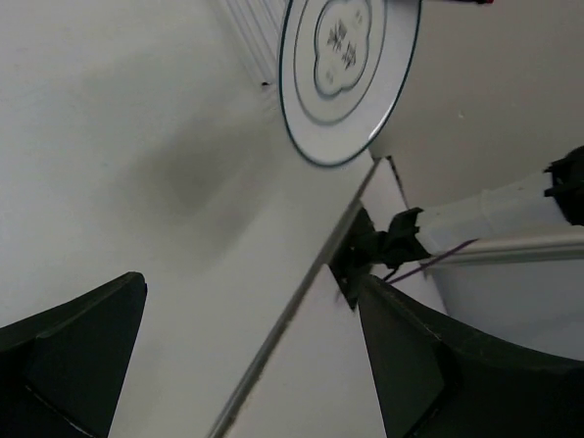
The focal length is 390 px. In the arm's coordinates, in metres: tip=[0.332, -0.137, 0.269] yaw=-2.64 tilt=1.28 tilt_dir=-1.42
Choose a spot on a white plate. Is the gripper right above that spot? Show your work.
White plate: pixel (345, 49)
Spot straight below the gripper: (26, 306)
Error right in the image: about 0.121 m
Error up in the image: about 0.192 m
Image right, in the arm's axes = (cos(yaw), sin(yaw)) = (cos(-2.64), sin(-2.64)) = (-0.877, -0.481)
Image up, in the arm's axes = (-sin(yaw), cos(yaw)) = (0.481, -0.877)
Move = error right * image right + error up * image up = 0.121 * (-0.877, -0.481) + 0.192 * (0.481, -0.877) = (-0.014, -0.227) m
Target = tip + move = (0.332, -0.137) + (-0.014, -0.227) = (0.318, -0.364) m
Length of the move = sqrt((-0.014)^2 + (-0.227)^2) = 0.227 m
Lined up (within 0.02 m)? 0.227 >= 0.02, so no
